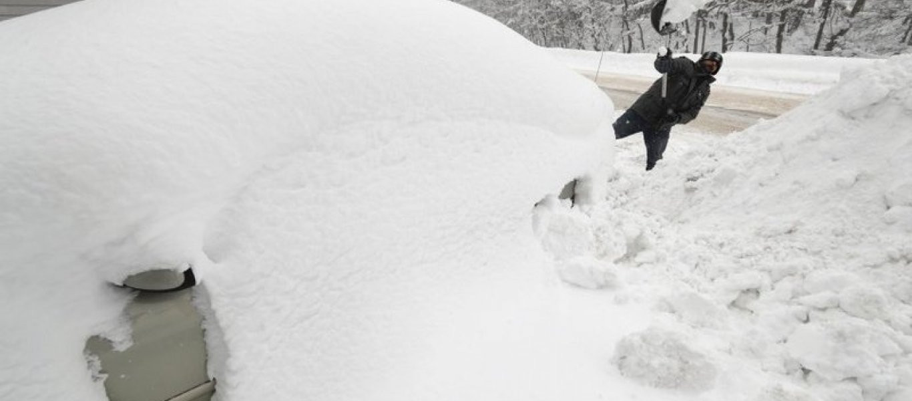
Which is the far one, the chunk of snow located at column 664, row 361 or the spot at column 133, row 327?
the chunk of snow located at column 664, row 361
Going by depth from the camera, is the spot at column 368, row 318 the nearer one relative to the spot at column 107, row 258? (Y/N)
N
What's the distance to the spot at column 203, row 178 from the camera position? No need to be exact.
approx. 7 feet
